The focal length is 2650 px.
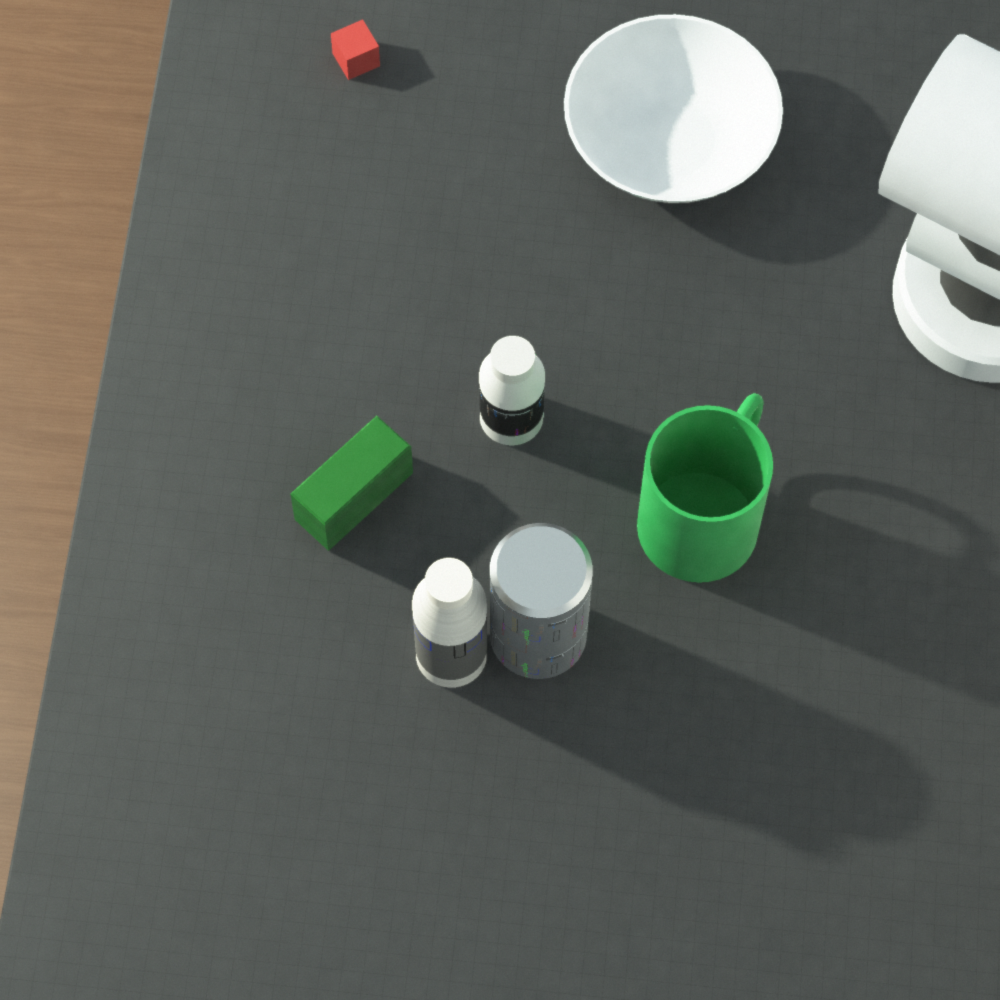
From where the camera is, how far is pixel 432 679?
178.8 cm

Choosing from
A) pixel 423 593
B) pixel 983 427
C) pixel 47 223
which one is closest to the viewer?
pixel 423 593

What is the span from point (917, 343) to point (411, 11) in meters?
0.465

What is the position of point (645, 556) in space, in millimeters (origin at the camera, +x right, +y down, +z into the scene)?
(101, 39, 1831)

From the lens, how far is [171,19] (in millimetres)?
2008

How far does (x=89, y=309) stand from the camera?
2.834m

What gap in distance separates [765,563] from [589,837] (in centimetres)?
23.2

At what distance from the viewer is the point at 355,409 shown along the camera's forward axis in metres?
1.876

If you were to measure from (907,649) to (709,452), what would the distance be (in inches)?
7.49

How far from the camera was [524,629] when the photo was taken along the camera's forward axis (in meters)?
1.709

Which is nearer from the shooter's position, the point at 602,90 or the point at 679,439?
the point at 679,439

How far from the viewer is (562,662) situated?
5.812 ft

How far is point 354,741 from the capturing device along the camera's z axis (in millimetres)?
1776

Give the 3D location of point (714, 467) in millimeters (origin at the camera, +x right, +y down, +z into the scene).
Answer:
(149, -23, 1840)

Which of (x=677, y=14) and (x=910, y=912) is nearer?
(x=910, y=912)

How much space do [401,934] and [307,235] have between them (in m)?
0.525

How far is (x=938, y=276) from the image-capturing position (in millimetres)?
1881
